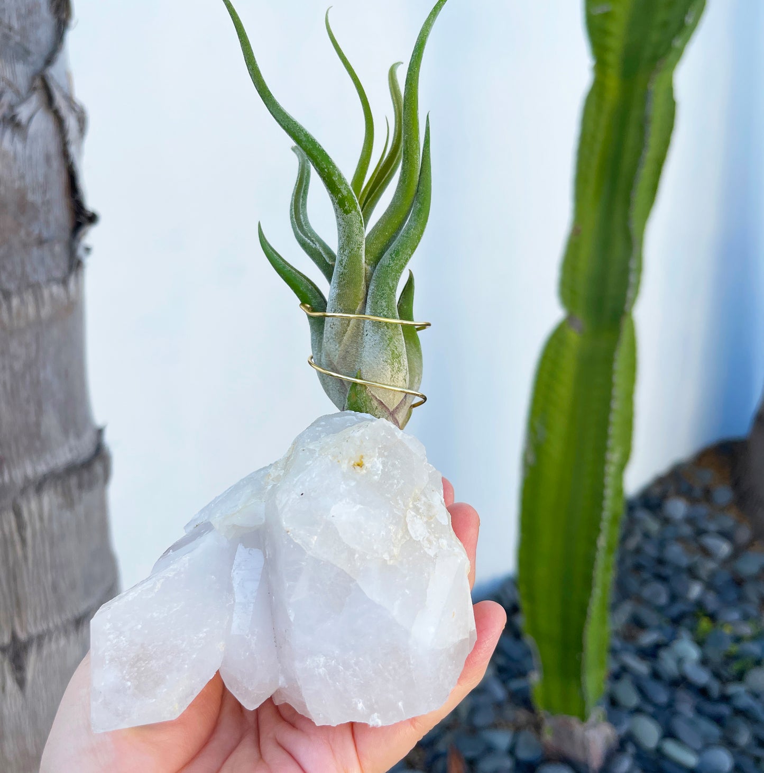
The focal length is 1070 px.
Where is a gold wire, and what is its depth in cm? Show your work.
Position in the image: (363, 317)
Opposite edges: (300, 306), (431, 326)
Size in pixels = √((431 − 300)² + (326 − 306)²) = 133 px
True size ≈ 3.7 cm
Depth = focal length × true size / size in pixels = 1070 × 3.7 / 133 = 29.8 cm
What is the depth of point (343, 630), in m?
0.281
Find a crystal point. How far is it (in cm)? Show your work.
Position in the image: (301, 591)
Opposite edges: (94, 681), (450, 526)
Size in pixels = √((450 − 94)² + (681 − 526)²) = 388 px
True size ≈ 10.3 cm
Depth = focal length × true size / size in pixels = 1070 × 10.3 / 388 = 28.4 cm
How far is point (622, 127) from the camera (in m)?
0.396
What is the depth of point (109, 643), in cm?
28.3
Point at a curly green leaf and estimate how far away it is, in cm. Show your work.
Position in the image: (403, 242)
Opposite edges: (378, 315), (428, 117)
Size in pixels = √((428 − 378)² + (315 − 117)²) = 204 px
True size ≈ 5.4 cm
Depth = focal length × true size / size in pixels = 1070 × 5.4 / 204 = 28.3 cm
